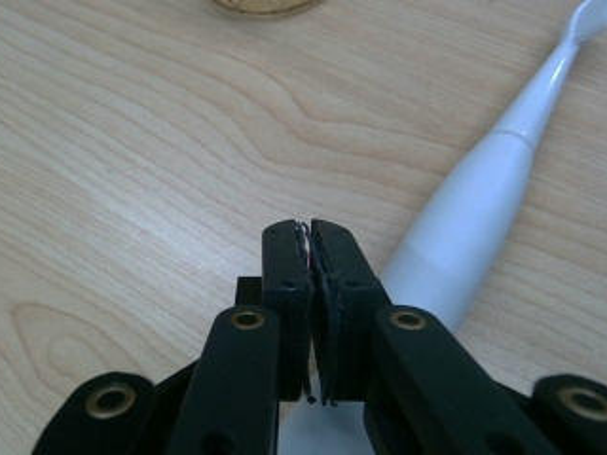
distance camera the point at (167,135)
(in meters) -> I'd estimate 0.162 m.
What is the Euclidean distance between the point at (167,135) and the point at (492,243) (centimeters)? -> Straight line: 12.4 cm.
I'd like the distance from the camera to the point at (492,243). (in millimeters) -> 130 mm.
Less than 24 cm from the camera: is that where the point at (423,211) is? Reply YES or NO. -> YES.
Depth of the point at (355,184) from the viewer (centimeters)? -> Somewhere near 15.0 cm.
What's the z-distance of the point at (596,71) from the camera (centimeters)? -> Maybe 16.9 cm.
